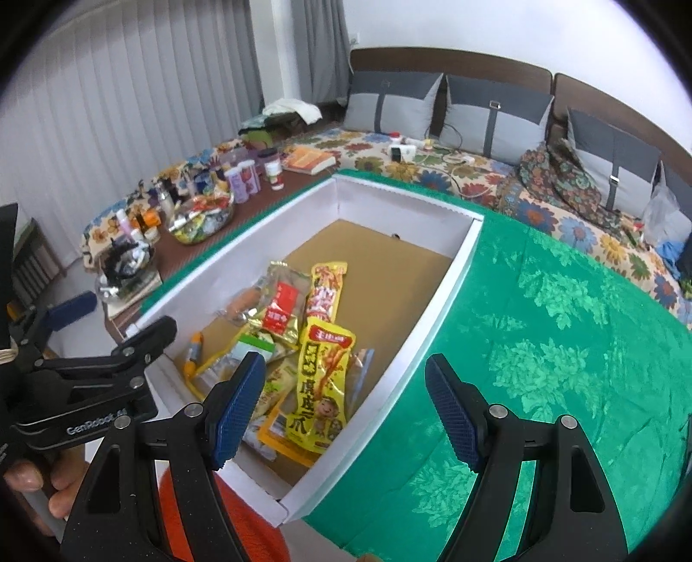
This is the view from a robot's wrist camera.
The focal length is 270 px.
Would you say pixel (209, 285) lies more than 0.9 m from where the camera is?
nope
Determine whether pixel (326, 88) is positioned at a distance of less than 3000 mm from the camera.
yep
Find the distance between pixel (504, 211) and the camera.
approx. 77.8 cm
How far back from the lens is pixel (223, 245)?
approx. 56.2 cm
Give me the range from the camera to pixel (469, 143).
approx. 107.6 cm
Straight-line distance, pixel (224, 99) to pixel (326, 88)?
approx. 156.3 cm
